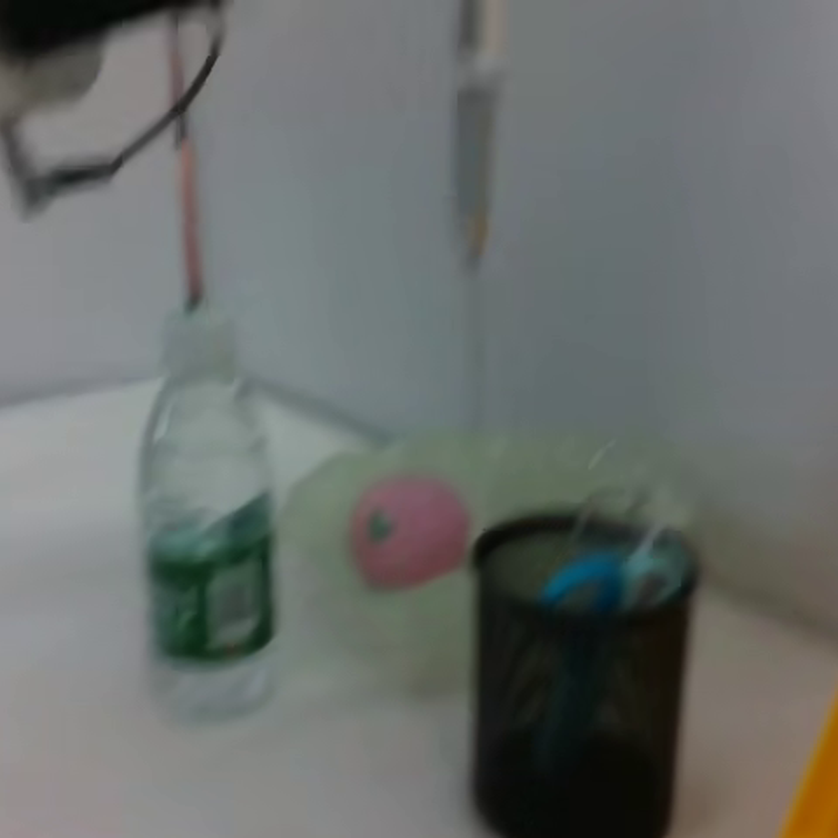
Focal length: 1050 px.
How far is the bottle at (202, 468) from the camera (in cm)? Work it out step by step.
Physical size: about 18.4 cm
Edge pixels: (192, 312), (219, 716)
Size in the image = sqrt((219 - 192)^2 + (716 - 312)^2) = 405 px
Distance = focal length * physical size / size in the image = 1050 * 18.4 / 405 = 47.7 cm
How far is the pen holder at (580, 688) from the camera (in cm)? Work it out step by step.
Physical size: about 7.3 cm
Edge pixels: (478, 674), (684, 675)
Size in the image = sqrt((684 - 478)^2 + (675 - 674)^2) = 206 px
Distance = focal length * physical size / size in the image = 1050 * 7.3 / 206 = 37.2 cm
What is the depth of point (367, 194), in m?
0.78
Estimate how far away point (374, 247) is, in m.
0.78
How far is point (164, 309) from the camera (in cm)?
101.2
